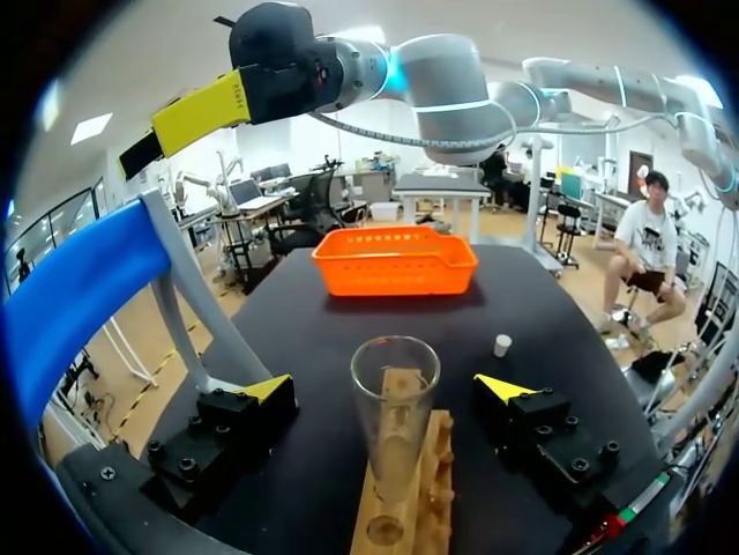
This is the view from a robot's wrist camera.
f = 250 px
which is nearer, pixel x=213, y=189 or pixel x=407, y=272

Pixel x=407, y=272.

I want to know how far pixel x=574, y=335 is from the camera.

0.312 m.

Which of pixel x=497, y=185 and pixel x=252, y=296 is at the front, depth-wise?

Pixel x=252, y=296.

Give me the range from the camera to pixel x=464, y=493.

0.160 m.

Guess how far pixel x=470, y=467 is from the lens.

0.183 m.

